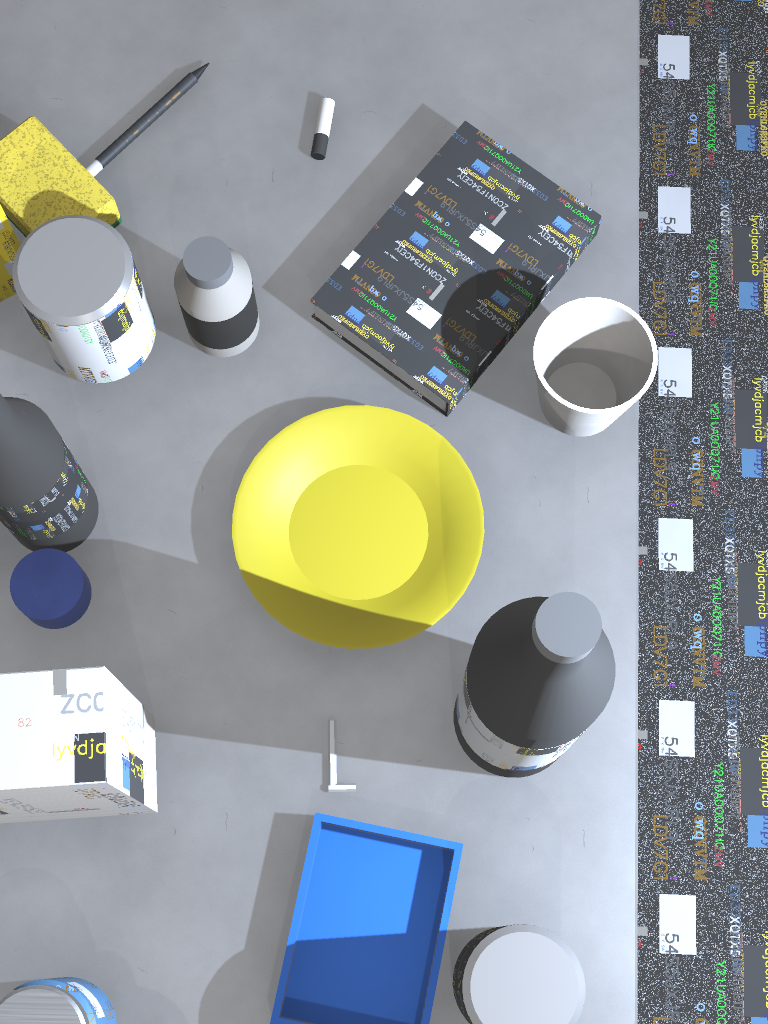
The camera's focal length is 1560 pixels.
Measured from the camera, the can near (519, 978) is 83.2 cm away.
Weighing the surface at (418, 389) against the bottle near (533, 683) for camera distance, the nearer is the bottle near (533, 683).
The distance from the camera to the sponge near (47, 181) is 105.3 cm.
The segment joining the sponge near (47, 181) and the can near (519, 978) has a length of 60.2 cm.
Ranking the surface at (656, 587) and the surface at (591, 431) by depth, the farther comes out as the surface at (656, 587).
